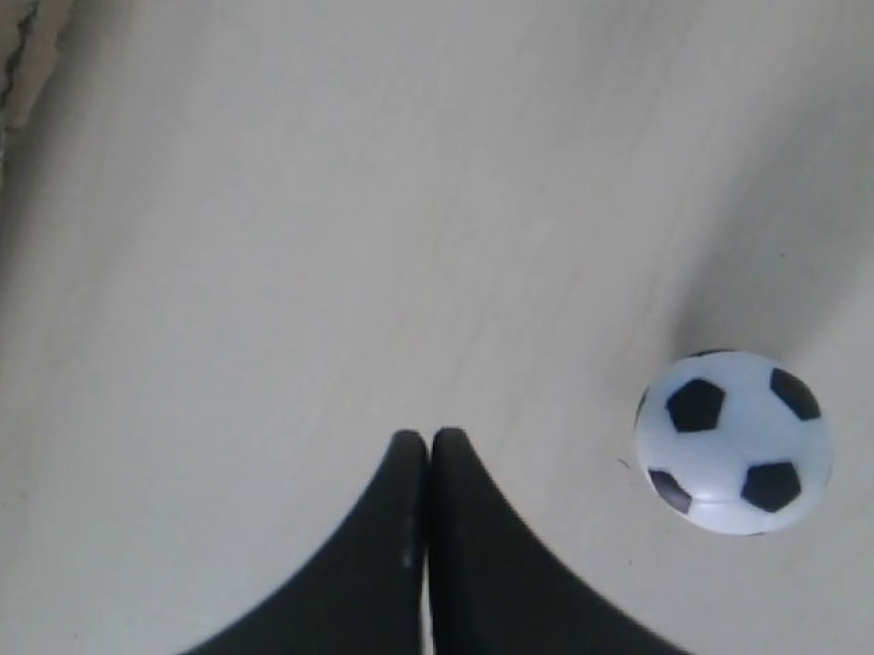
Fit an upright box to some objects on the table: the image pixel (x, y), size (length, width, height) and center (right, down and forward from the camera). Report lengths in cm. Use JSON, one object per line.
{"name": "soccer ball", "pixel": [734, 442], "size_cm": [3.0, 2.9, 3.9], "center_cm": [5.3, 1.8, 13.5]}

